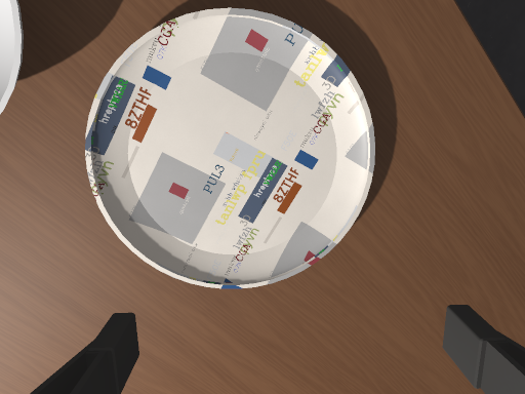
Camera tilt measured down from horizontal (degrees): 68 deg
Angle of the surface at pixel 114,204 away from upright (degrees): 59 deg
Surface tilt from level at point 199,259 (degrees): 21 deg
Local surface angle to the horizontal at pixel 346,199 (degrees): 26 deg
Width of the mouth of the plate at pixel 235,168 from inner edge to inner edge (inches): 7 inches
